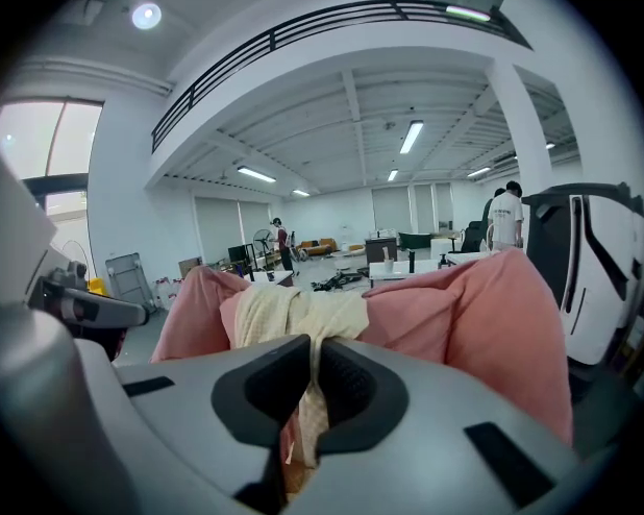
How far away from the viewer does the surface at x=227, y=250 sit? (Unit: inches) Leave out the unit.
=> 168.5
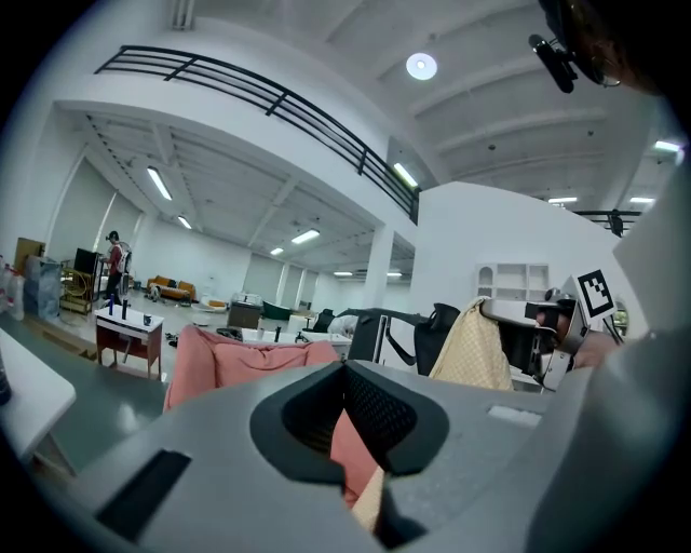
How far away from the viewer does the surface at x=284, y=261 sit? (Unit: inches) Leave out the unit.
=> 240.7
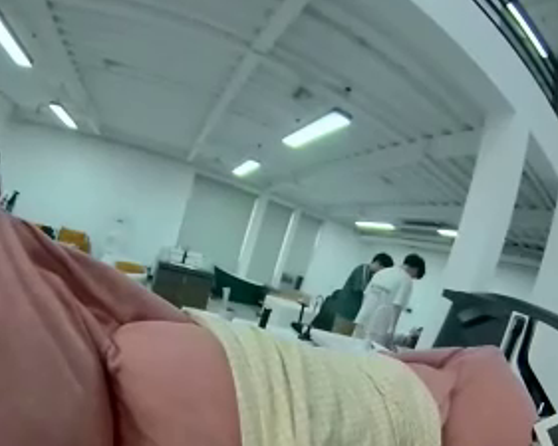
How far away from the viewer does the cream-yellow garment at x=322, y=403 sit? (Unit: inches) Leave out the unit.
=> 7.2
